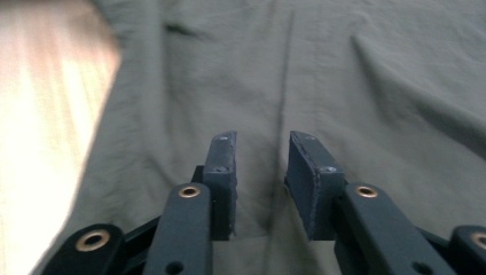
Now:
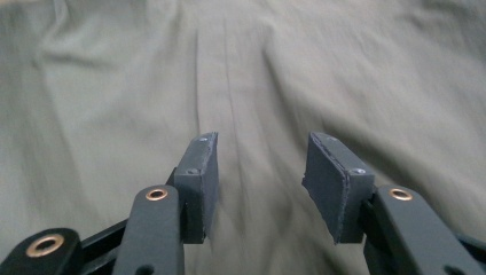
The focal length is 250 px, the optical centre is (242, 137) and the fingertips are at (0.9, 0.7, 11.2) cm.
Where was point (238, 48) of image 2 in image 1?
[329, 32]
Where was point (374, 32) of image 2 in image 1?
[476, 26]
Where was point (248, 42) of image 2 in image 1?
[340, 27]
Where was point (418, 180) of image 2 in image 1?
out of view
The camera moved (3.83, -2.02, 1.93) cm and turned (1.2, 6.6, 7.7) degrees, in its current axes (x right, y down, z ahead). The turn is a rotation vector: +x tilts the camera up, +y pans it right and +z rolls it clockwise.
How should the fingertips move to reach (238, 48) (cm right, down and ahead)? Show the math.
In image 1: (329, 32)
Lens distortion: small
Corrected for the turn = (329, 32) rotated by (-1.2, -6.6, -7.7) degrees = (284, 33)
Parallax in x = 284 − 238 = 46 px
Pixels from centre = 284 − 242 = 42 px
Depth = (focal length × move right − pixels from centre × move ahead) / parallax = (250 × 3.83 − 42 × 1.93) / 46 = (957.5 − 81.06) / 46 = 876.44 / 46 = 19.1 cm
Right of the camera = (x − centre x) × depth / focal length = (238 − 242) × 19.1 / 250 = -0.3 cm
Down from the camera = (y − centre y) × depth / focal length = (48 − 137) × 19.1 / 250 = -6.8 cm
From the fingertips = (right, down, depth) − fingertips = (-0.3, -6.8, 19.1) − (0.9, 0.7, 11.2) = (-1.2, -7.5, 7.9) cm
Between the fingers? no
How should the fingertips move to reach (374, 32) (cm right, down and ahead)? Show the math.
In image 1: (476, 26)
Lens distortion: small
Corrected for the turn = (476, 26) rotated by (-1.2, -6.6, -7.7) degrees = (411, 16)
Parallax in x = 411 − 374 = 37 px
Pixels from centre = 411 − 242 = 169 px
Depth = (focal length × move right − pixels from centre × move ahead) / parallax = (250 × 3.83 − 169 × 1.93) / 37 = (957.5 − 326.17) / 37 = 631.33 / 37 = 17.1 cm
Right of the camera = (x − centre x) × depth / focal length = (374 − 242) × 17.1 / 250 = 9.0 cm
Down from the camera = (y − centre y) × depth / focal length = (32 − 137) × 17.1 / 250 = -7.2 cm
From the fingertips = (right, down, depth) − fingertips = (9.0, -7.2, 17.1) − (0.9, 0.7, 11.2) = (8.1, -7.9, 5.9) cm
Between the fingers? no
